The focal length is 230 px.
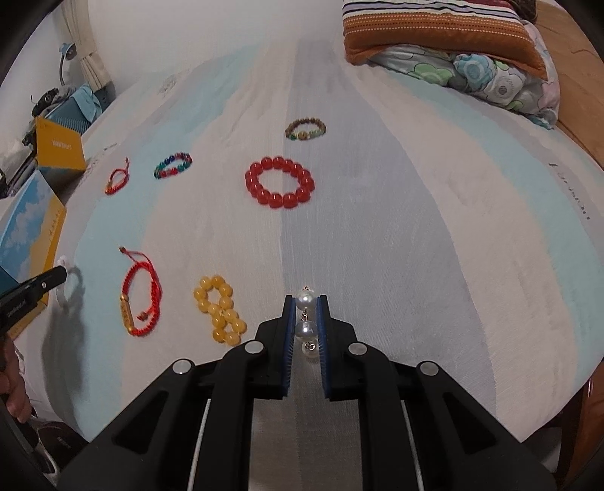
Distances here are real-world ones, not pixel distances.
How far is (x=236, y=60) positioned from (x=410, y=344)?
1.07 metres

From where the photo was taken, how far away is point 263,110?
36.7 cm

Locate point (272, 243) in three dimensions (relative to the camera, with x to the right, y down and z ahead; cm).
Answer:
(-3.0, -0.2, 19.0)

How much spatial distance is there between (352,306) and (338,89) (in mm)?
467

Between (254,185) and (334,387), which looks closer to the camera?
(334,387)

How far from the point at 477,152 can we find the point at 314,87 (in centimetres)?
37.4

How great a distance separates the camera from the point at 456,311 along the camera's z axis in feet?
0.47

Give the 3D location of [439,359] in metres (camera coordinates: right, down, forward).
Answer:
(0.089, 0.078, 0.127)

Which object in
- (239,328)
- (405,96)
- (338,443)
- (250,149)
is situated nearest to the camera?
(338,443)

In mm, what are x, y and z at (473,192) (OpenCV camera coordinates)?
(188, -62, 212)

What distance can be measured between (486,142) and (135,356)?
1.776ft

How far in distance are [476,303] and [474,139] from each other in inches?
11.82

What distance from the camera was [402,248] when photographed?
0.586 feet

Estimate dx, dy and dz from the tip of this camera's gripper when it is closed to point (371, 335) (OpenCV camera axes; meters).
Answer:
(0.040, 0.023, 0.014)

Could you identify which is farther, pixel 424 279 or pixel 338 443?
pixel 424 279

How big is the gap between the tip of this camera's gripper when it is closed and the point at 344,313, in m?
0.04

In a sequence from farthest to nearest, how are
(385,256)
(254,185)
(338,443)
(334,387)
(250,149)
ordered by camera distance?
(250,149) → (254,185) → (385,256) → (338,443) → (334,387)

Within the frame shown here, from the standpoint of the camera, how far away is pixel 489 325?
0.436 ft

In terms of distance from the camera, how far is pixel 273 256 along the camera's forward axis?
18.3cm

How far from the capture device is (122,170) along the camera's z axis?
293 mm

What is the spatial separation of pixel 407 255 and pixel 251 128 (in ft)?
0.96

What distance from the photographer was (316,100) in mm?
382

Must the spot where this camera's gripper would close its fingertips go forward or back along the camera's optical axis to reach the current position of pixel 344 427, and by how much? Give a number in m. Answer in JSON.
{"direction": "back", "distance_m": 0.019}

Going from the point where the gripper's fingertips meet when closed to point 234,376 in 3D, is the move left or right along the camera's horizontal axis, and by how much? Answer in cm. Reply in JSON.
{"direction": "left", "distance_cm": 2.3}

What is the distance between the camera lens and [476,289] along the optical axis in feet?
0.50

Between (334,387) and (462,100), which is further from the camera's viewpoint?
(462,100)

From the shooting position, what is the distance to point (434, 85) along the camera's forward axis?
1.623 ft
